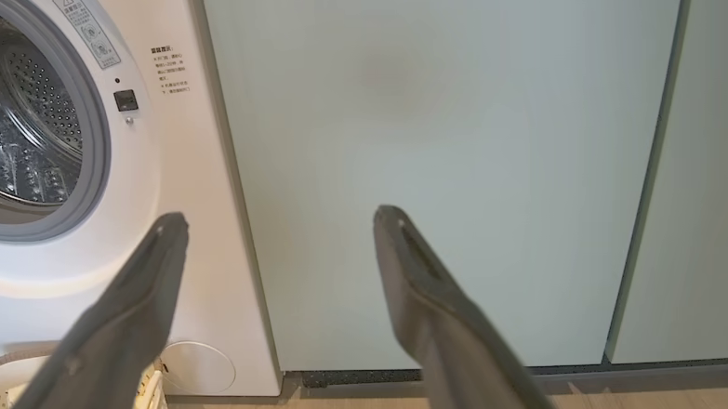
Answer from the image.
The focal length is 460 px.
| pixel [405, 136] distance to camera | 0.454 metres. |
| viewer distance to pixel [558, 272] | 0.555 metres. |
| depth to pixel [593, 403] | 0.691 metres. |
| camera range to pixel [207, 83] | 0.410 metres. |
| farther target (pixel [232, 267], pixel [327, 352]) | Pixel [327, 352]. |
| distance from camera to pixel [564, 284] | 0.565 metres. |
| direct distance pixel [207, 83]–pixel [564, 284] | 0.449 metres. |
